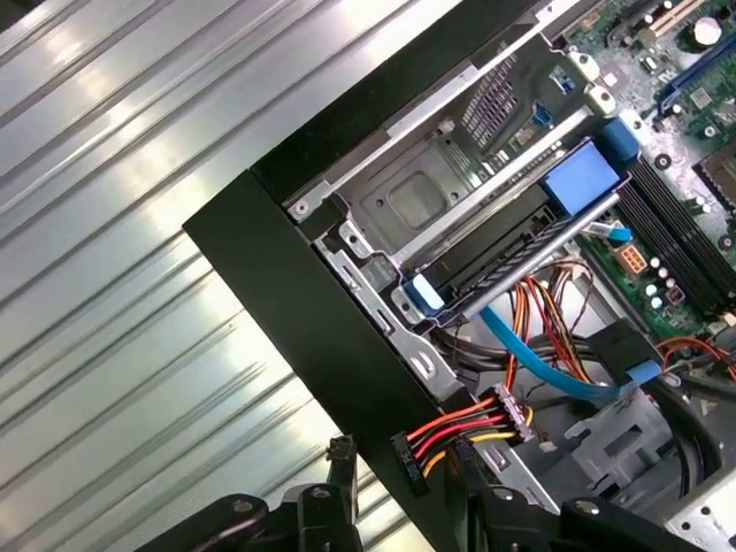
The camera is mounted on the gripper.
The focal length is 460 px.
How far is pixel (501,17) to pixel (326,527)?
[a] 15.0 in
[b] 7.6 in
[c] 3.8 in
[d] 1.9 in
b
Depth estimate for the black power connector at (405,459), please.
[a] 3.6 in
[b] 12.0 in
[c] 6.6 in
c
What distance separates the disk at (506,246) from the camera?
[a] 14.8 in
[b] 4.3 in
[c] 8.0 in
c
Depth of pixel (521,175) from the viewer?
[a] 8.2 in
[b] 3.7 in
a
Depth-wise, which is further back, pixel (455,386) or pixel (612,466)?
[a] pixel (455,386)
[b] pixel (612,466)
b
